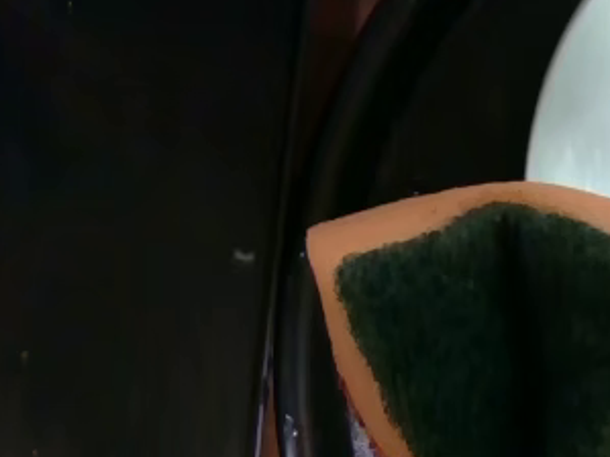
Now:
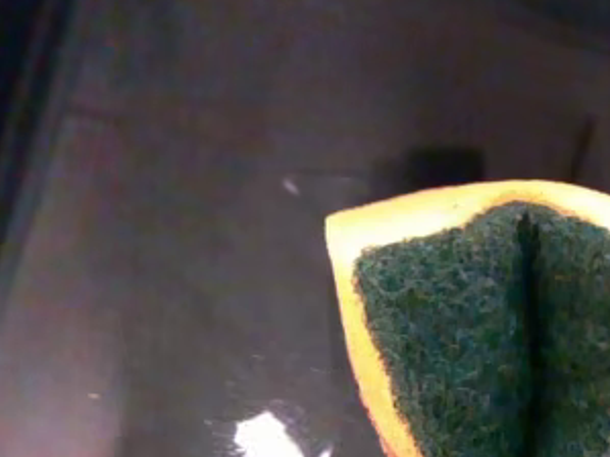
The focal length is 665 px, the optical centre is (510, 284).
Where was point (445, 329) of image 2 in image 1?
moved
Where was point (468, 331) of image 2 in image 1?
moved
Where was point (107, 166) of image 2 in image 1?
out of view
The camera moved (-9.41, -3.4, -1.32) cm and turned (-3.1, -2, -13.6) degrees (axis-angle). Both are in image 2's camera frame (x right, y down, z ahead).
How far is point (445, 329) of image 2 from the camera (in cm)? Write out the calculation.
Match in image 1: it moved, so can't triangulate
Depth ≈ 8.4 cm
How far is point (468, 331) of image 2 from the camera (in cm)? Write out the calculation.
Match in image 1: it moved, so can't triangulate
Depth ≈ 8.5 cm
